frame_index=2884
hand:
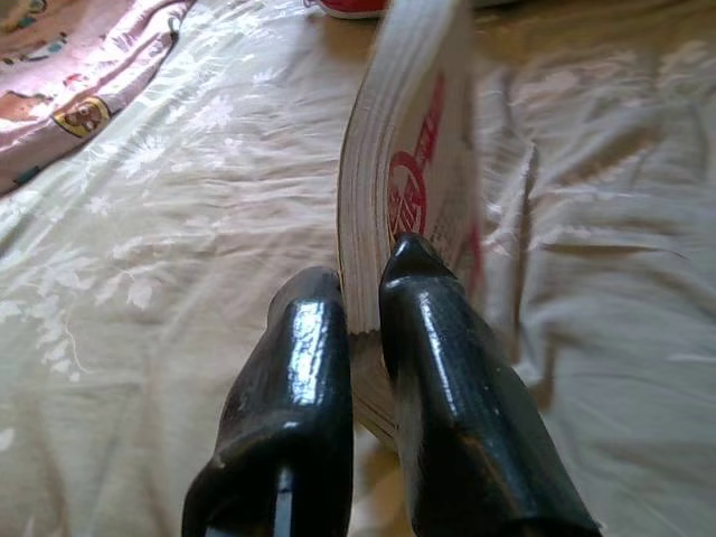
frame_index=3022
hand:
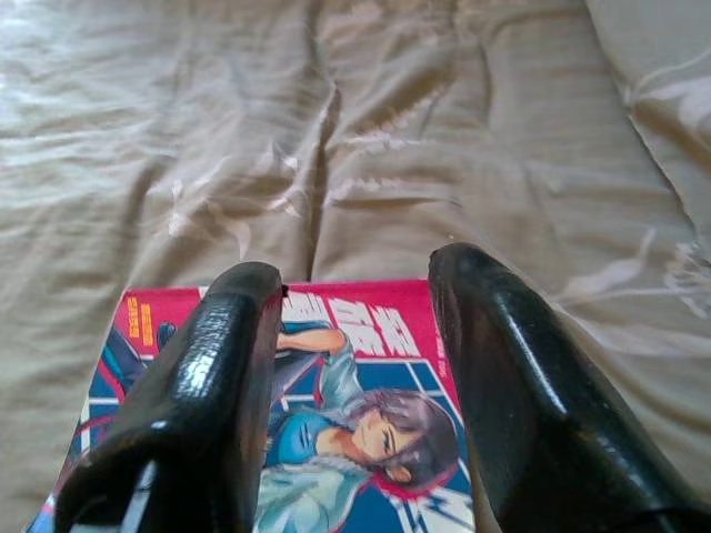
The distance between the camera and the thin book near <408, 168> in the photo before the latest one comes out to 11 centimetres.
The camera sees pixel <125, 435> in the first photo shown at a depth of 31 centimetres.
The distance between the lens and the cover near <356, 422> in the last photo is 23 centimetres.
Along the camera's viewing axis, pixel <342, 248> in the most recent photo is 30 centimetres out.
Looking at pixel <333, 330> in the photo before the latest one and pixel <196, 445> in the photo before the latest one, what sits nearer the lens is pixel <333, 330> in the photo before the latest one.
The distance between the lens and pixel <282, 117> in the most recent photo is 37 centimetres.
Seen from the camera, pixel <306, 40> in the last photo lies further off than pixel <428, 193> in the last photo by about 12 centimetres.
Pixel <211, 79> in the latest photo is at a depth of 41 centimetres.
